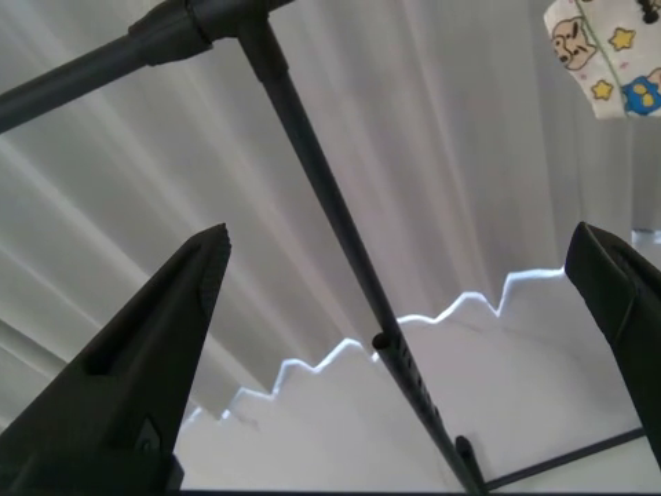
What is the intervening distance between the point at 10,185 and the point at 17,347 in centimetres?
48.1

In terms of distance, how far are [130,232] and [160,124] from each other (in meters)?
0.271

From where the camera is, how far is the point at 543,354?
45.78 inches

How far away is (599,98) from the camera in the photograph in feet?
1.515

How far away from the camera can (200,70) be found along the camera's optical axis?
0.866m

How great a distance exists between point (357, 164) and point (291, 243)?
257 millimetres

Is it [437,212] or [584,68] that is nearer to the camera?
[584,68]

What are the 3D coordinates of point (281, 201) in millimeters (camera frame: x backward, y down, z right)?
(-1059, -108, -111)

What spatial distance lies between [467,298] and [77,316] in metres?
1.080

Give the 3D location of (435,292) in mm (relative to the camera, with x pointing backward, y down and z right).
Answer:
(-1333, 136, 322)

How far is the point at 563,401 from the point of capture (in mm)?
1062

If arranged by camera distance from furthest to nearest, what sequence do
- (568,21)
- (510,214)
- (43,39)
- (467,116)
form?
(510,214) > (467,116) > (43,39) > (568,21)

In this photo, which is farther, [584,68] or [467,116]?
[467,116]

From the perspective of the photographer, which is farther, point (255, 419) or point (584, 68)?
point (255, 419)

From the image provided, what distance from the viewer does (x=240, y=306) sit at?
1248 millimetres

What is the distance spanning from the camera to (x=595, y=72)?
17.59 inches

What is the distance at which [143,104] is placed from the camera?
88.9 cm

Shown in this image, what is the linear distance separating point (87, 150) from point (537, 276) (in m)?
1.231

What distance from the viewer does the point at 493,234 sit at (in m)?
1.224

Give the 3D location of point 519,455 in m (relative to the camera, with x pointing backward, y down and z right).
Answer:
(-1.020, 0.493, 0.451)

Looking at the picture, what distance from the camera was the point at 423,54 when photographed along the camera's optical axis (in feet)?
2.969

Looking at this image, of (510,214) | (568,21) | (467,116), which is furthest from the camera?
(510,214)

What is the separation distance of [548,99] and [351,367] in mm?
912
